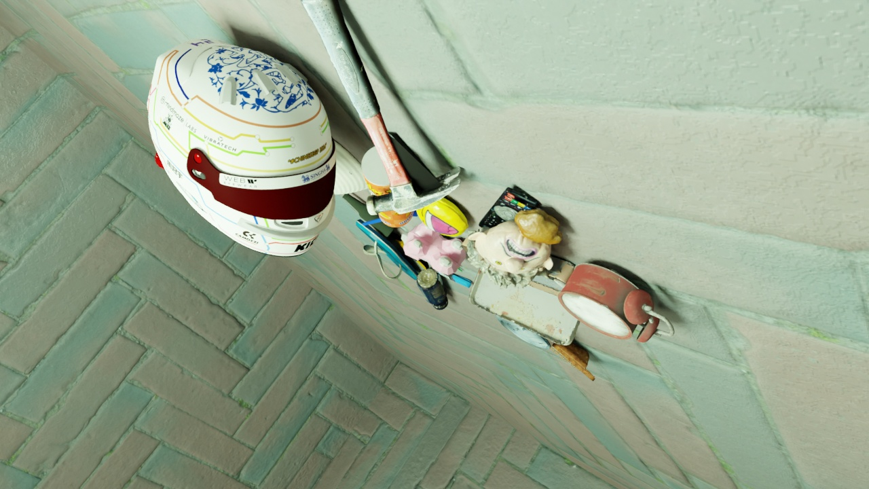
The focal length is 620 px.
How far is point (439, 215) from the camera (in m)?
0.978
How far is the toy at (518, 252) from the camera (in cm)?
84.5
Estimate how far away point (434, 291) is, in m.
1.426
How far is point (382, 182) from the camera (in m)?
0.956
